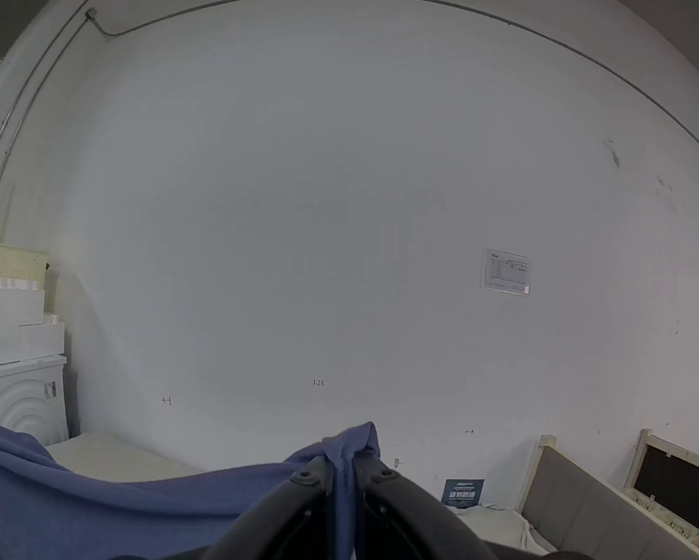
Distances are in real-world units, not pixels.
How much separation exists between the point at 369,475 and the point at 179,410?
128.8 centimetres

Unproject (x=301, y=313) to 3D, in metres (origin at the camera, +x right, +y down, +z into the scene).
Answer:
(-0.178, 0.122, 1.090)

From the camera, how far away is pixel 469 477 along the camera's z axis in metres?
0.976

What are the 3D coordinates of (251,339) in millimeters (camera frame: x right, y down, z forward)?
(-373, 218, 1079)

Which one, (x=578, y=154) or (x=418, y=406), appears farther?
(x=578, y=154)

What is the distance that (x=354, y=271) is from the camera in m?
1.108

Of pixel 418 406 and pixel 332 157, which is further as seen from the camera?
pixel 332 157

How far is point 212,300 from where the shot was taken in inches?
43.48

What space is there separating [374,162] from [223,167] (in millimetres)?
634

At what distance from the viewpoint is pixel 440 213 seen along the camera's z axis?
113.2 cm

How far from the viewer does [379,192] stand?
1.146 meters

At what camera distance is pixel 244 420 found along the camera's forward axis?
102.8 centimetres

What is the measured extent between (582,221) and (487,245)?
0.560 metres

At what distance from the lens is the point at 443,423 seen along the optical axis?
3.342ft

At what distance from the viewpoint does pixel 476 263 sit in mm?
1104

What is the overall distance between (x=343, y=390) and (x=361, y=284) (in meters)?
0.396

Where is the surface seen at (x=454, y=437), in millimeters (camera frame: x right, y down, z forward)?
(416, 601, 1008)

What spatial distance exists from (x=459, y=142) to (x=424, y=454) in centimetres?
129.0

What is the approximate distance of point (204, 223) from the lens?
114.9cm

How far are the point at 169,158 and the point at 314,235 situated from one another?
0.835 m

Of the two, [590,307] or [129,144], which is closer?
[590,307]
